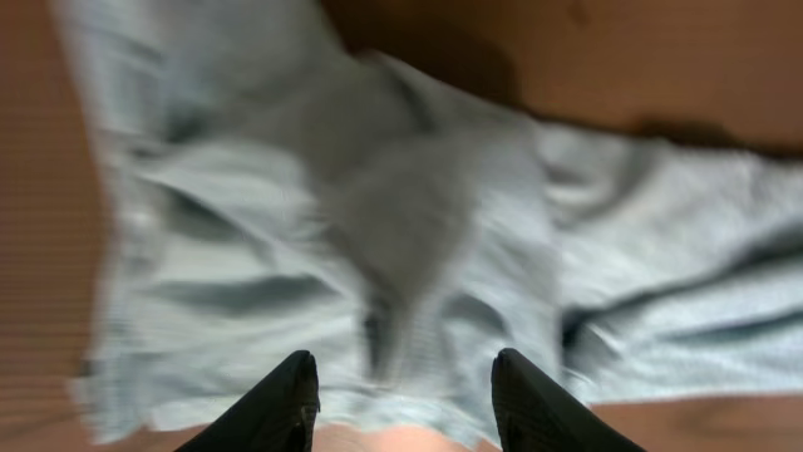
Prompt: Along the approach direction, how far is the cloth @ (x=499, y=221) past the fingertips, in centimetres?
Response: That'd be 6.0 cm.

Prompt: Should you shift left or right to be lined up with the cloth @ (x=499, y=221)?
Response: The answer is right.

